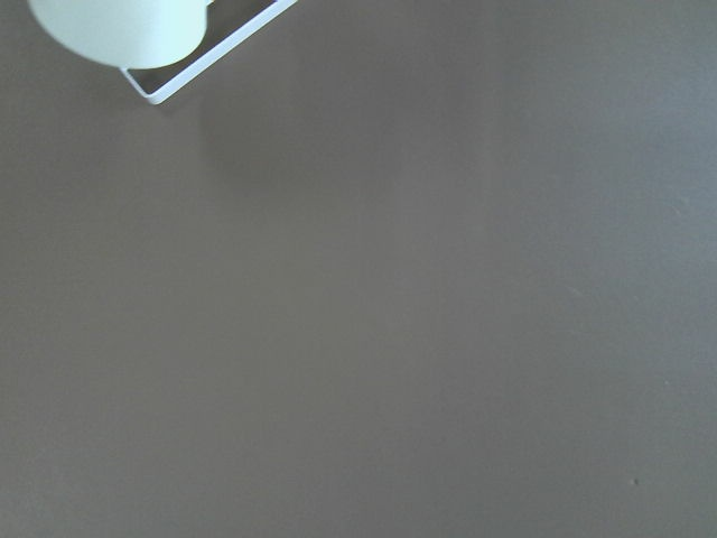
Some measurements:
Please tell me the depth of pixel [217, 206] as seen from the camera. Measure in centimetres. 29.3 centimetres.
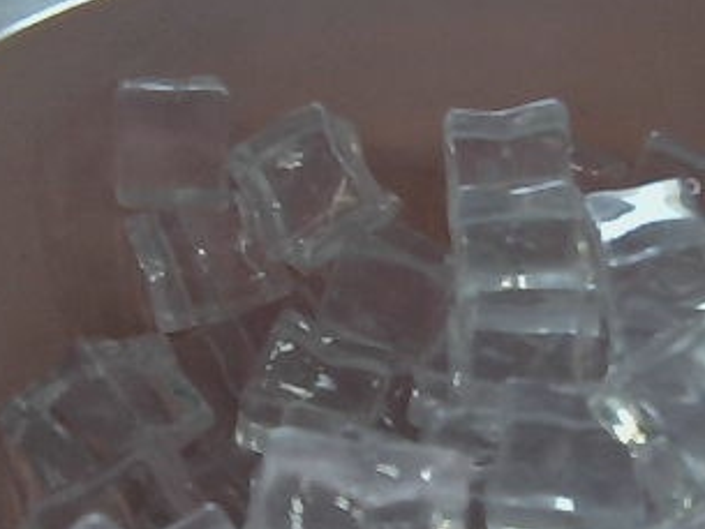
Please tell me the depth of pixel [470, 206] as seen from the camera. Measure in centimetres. 19.7 centimetres.
